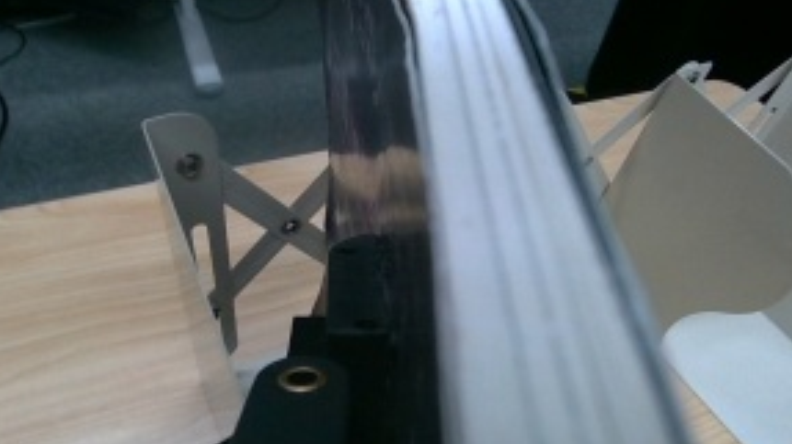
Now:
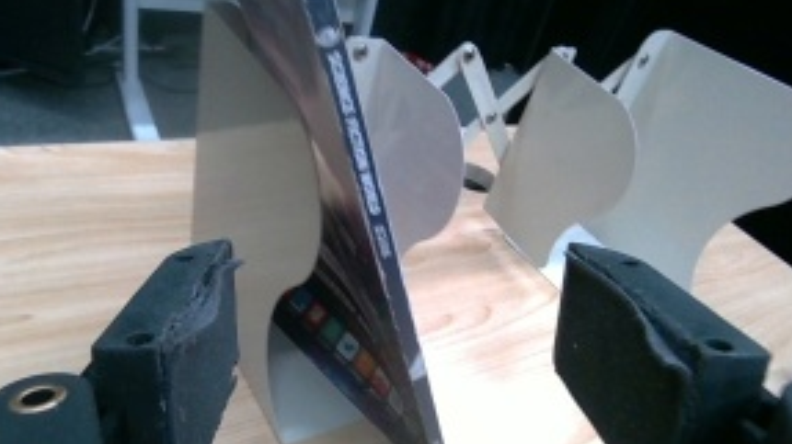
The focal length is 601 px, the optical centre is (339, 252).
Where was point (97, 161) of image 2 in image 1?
[101, 220]
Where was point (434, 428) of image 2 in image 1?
out of view
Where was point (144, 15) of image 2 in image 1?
out of view
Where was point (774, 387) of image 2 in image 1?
out of view
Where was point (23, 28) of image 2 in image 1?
out of view
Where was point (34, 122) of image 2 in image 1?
[95, 72]
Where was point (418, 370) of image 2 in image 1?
out of view
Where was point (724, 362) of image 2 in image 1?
on the gripper
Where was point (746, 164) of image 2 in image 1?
out of view
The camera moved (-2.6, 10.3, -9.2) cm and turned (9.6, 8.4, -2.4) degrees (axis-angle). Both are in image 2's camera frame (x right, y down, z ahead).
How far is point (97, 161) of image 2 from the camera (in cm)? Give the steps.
In image 1: (101, 220)
Lens distortion: small
Without the rotation = (101, 220) rotated by (-9.6, -8.4, 2.4) degrees = (-10, 310)
Shift in y = 310 − 161 = 149 px
Pixels from centre = 310 − 252 = 58 px
Depth = (focal length × move down − pixels from centre × move ahead) / shift = (601 × 10.3 − 58 × (-9.2)) / 149 = (6190.3 − (-533.6)) / 149 = 6723.9 / 149 = 45.1 cm
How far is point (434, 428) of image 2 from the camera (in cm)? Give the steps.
In image 1: out of view, so can't triangulate
Depth by eye ≈ 24.1 cm
